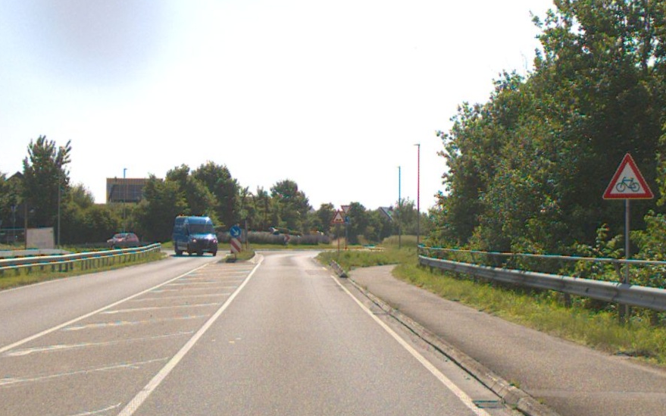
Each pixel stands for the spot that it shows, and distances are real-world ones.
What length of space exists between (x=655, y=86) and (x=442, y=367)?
15.8 meters

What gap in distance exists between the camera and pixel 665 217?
76.3 ft

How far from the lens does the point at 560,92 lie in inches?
1469

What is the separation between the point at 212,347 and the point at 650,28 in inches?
712

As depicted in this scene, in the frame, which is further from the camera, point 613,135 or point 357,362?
point 613,135

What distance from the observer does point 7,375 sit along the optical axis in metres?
13.4

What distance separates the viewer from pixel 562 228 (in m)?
30.1

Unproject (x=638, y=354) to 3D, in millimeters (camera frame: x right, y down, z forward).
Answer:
(4000, 1827, 16066)

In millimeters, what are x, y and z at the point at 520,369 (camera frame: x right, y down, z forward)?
(2111, 1731, 13770)

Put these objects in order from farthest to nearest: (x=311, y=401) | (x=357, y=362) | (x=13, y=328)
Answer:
(x=13, y=328), (x=357, y=362), (x=311, y=401)

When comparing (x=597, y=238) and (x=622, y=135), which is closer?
(x=597, y=238)

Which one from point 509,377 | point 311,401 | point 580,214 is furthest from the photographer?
point 580,214

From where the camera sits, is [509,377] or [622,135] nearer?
[509,377]

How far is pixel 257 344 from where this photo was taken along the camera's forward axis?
1781 centimetres

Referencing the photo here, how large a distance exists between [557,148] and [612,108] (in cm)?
376

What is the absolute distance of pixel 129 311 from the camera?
24788 millimetres

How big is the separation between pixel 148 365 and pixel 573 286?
11.0 metres

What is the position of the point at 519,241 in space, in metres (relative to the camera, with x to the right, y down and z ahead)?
(4.69, 0.80, 30.86)

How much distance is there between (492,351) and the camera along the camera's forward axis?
16075 mm

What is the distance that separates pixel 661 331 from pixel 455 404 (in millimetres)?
5952

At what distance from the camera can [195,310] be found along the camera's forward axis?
25.5 metres

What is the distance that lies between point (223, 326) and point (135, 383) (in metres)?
8.34

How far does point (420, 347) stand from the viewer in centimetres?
1778
